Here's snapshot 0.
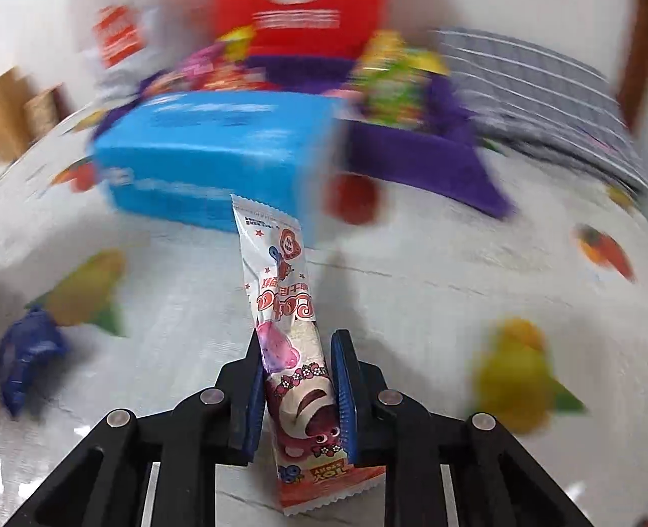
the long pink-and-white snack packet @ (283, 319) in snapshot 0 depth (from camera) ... 105mm
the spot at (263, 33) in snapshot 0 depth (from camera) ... 326mm
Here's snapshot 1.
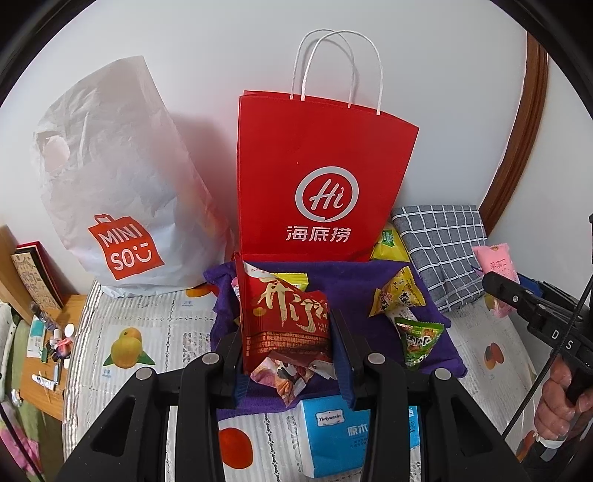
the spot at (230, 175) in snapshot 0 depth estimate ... 148mm
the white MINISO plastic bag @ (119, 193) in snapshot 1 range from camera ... 174mm
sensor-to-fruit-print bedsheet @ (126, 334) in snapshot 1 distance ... 253mm
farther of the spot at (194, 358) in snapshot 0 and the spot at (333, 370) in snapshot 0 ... the spot at (194, 358) in snapshot 0
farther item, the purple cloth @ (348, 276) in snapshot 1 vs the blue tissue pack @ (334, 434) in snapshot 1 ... the purple cloth
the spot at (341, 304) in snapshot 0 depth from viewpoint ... 151mm
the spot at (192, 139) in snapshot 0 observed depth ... 145mm
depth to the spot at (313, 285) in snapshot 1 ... 362mm
